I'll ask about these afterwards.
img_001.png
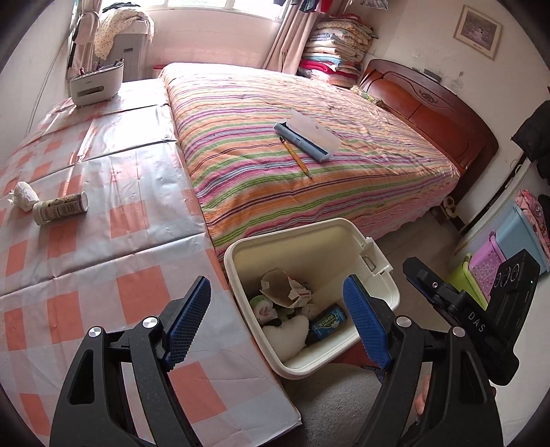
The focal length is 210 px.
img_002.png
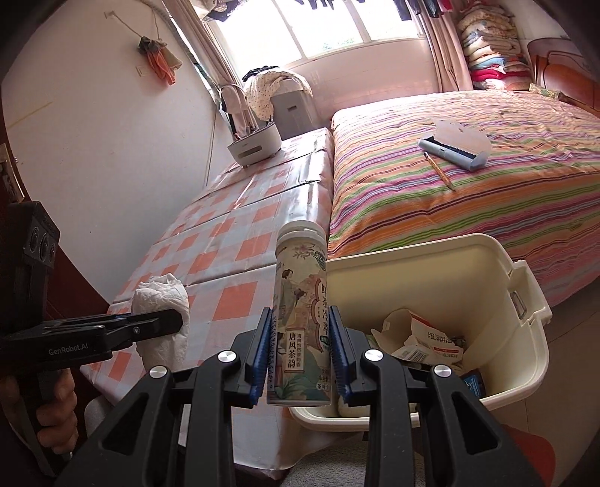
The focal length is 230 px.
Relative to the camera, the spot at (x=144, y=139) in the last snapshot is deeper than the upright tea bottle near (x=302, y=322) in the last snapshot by 72.1 cm.
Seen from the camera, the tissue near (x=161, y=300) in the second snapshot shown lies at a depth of 14.6 cm.
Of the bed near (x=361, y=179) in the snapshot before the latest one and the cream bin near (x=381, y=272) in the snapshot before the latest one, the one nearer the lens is the cream bin.
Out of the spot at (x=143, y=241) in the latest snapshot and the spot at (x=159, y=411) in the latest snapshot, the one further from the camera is the spot at (x=143, y=241) in the latest snapshot.
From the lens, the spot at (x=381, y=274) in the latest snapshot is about 24.0 cm away.
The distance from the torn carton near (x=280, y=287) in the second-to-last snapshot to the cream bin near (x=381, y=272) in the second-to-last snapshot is 16.4 cm.
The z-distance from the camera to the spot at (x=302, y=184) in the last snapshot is 49.1 cm.
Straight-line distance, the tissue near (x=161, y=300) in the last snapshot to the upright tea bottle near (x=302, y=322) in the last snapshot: 11.3 cm.
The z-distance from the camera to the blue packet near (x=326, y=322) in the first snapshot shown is 33.8 cm.
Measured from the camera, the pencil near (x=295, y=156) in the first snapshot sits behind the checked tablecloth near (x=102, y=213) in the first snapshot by 20.0 cm.
